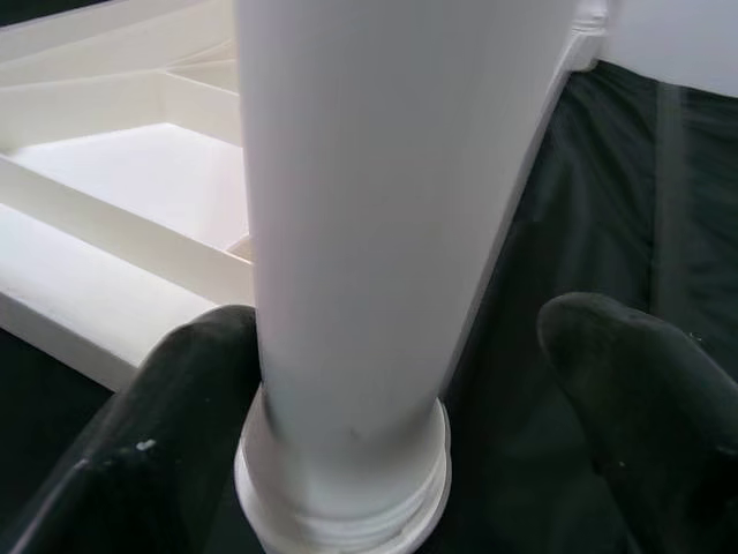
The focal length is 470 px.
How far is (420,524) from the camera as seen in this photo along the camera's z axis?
8.9cm

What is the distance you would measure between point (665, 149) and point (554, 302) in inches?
13.18

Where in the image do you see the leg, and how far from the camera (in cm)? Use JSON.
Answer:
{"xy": [369, 232], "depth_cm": 5.6}

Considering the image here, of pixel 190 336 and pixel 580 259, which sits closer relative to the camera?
pixel 190 336

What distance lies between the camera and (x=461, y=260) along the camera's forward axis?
2.48 inches

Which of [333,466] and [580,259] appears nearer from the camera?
[333,466]

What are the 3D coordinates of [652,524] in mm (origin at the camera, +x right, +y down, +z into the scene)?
(39, 35, 65)

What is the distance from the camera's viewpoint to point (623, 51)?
0.473 metres

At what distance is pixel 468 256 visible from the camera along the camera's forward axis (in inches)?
2.51

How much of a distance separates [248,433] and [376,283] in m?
0.048

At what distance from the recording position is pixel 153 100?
0.942ft

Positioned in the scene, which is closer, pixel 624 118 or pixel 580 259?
pixel 580 259

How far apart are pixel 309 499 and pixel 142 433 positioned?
0.040 metres

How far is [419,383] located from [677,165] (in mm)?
347

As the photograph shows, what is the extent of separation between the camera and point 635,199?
0.287 meters

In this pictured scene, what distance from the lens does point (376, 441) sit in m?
0.079

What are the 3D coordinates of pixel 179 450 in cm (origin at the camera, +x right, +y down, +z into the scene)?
(-2.4, 2.3, 6.0)

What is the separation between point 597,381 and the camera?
79 millimetres
